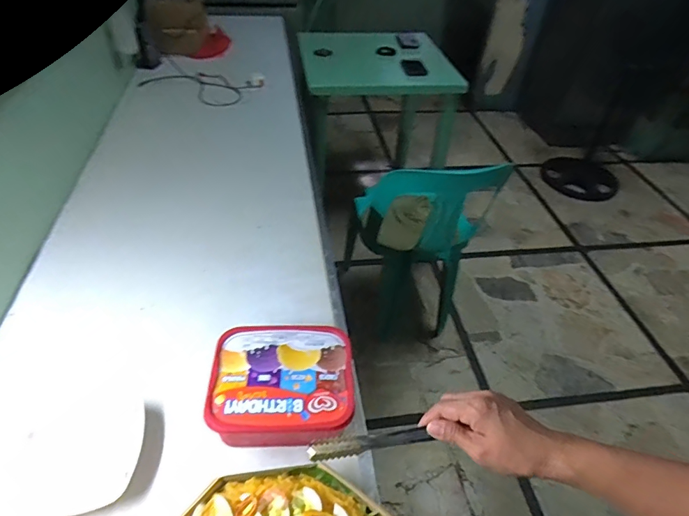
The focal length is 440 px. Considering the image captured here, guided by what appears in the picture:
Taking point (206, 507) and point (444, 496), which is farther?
point (444, 496)

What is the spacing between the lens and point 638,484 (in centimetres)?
35.4

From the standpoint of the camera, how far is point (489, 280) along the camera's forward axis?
72.19 inches

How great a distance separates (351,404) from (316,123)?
1.231 m

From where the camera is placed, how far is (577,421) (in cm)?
139.1

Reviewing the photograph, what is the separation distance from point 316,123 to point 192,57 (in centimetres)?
58.3

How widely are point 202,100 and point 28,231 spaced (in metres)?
0.664

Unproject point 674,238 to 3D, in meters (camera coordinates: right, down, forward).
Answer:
(1.534, -0.089, 2.036)

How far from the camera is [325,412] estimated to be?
22.46 inches

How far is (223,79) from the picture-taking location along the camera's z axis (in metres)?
1.516

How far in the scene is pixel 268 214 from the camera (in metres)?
0.959

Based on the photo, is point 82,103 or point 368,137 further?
point 368,137

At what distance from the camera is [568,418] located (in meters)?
1.398

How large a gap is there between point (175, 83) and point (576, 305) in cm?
169.7

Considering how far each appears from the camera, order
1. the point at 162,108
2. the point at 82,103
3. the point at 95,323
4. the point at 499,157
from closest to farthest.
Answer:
the point at 95,323, the point at 82,103, the point at 162,108, the point at 499,157

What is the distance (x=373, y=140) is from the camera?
2.707 meters

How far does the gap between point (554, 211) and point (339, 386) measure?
1955 mm

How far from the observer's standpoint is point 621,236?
2056mm

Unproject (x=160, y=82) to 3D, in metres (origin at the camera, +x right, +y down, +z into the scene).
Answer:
(-0.621, -0.593, 1.479)

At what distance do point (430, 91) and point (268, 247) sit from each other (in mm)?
1237

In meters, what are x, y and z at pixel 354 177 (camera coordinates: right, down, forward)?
(0.056, -0.446, 2.422)

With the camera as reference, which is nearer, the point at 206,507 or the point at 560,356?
the point at 206,507

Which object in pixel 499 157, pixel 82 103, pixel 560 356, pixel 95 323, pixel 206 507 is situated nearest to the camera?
pixel 206 507
